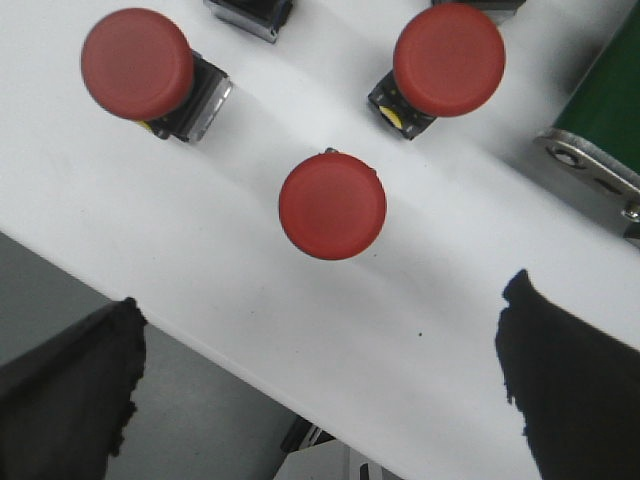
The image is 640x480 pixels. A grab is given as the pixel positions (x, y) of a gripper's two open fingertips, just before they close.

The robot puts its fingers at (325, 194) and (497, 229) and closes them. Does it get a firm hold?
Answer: No

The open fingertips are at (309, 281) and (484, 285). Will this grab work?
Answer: No

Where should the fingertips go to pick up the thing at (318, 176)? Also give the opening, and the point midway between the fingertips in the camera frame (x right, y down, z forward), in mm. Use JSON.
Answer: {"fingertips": [[269, 247], [390, 159]], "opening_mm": 61, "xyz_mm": [4, -6, 201]}

